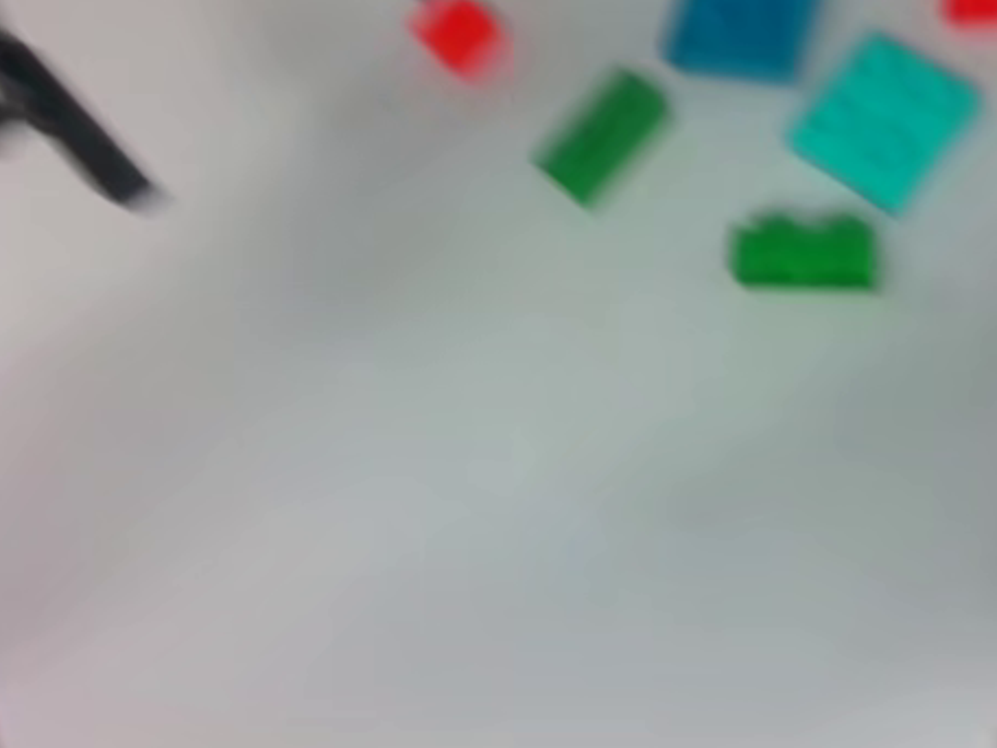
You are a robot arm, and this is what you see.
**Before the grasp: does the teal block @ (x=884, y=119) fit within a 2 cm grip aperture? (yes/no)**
No.

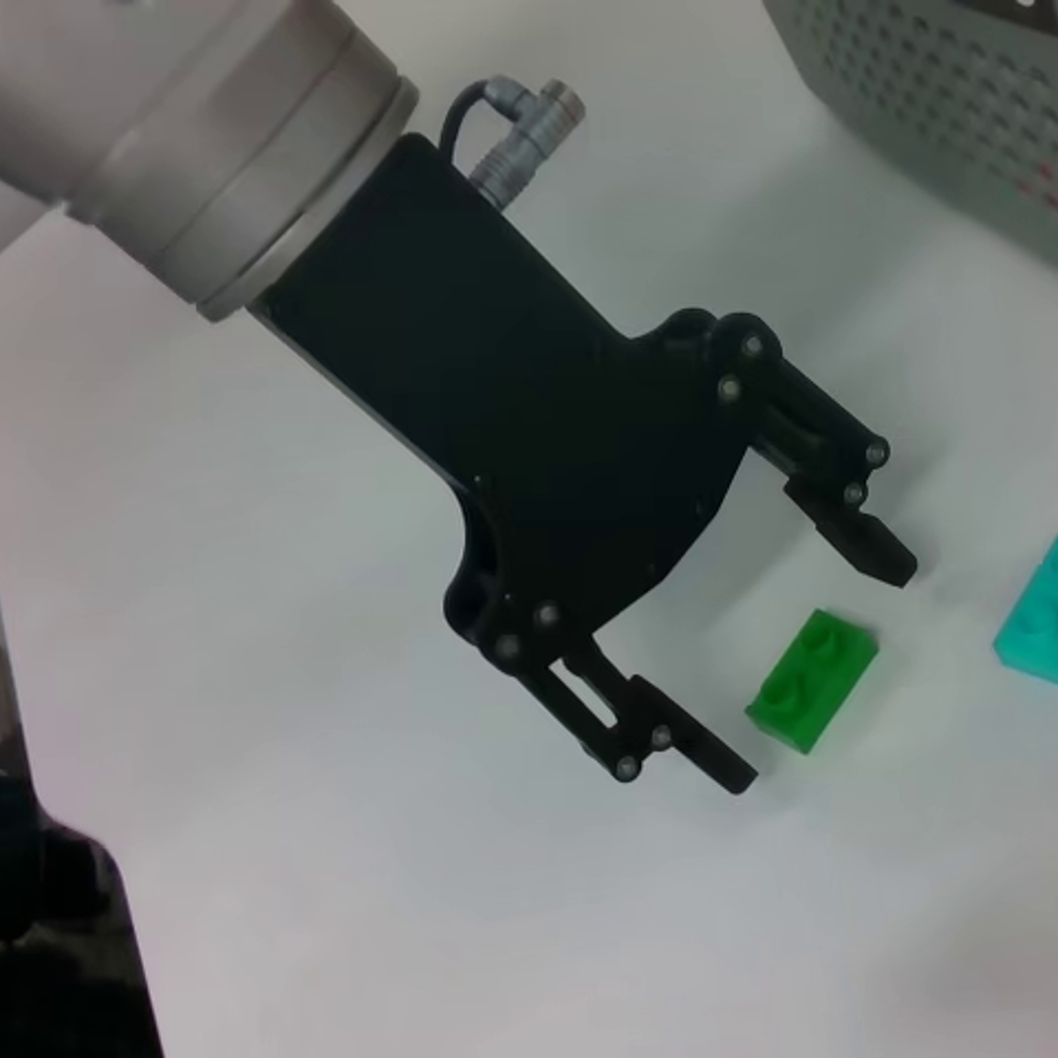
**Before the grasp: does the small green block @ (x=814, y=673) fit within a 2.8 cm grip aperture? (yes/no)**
Yes.

